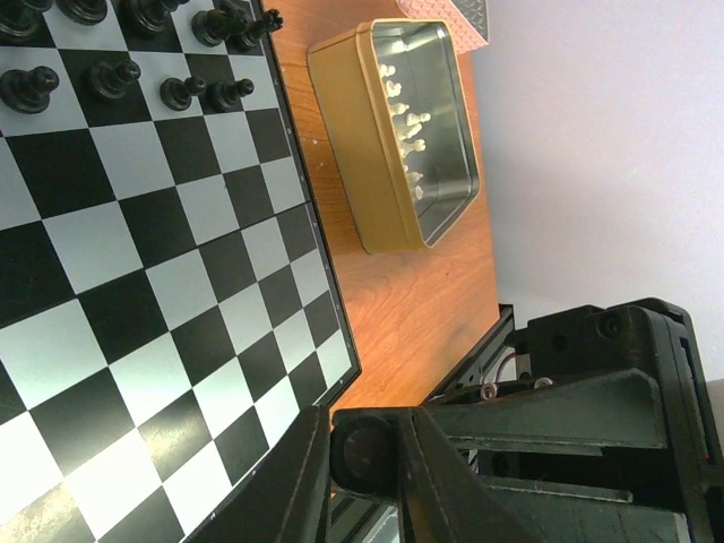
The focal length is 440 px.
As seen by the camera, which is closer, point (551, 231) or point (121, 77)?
point (121, 77)

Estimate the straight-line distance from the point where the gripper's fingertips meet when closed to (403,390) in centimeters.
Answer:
35.8

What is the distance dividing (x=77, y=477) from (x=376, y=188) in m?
0.268

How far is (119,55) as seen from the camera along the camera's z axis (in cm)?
19.7

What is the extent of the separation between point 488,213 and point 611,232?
7.57 inches

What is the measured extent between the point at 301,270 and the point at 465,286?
1.176 feet

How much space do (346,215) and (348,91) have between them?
3.85 inches

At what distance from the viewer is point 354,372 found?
34.6cm

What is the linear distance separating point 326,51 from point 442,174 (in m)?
0.217

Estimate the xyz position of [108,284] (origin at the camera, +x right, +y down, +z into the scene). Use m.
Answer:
(-0.107, 0.005, 0.188)

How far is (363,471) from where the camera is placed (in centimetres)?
8.7

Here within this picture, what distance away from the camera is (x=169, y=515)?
0.676 ft

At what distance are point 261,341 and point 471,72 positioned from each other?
0.584 metres

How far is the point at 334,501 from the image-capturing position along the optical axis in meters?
0.339

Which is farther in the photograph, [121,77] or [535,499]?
[121,77]

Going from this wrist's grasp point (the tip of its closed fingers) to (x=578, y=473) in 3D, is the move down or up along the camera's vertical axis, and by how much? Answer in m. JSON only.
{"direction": "down", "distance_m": 0.025}

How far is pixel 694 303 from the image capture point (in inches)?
25.57

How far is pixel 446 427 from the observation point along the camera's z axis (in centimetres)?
9.9

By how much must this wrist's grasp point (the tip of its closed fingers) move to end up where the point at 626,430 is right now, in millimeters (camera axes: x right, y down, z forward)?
(63, 3, 11)

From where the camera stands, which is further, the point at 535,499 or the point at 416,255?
the point at 416,255

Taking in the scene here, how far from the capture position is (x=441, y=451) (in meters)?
0.069

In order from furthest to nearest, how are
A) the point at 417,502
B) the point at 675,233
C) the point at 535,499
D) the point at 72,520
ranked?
the point at 675,233
the point at 72,520
the point at 535,499
the point at 417,502

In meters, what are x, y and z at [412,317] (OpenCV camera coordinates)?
(0.056, 0.047, 0.464)

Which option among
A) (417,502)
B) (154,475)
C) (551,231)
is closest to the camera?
(417,502)

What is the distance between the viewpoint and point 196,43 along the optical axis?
233 mm

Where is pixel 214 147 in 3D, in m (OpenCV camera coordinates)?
(-0.078, -0.068, 0.240)

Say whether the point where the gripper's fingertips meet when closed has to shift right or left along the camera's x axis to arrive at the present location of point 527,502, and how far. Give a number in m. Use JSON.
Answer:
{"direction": "right", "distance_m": 0.037}
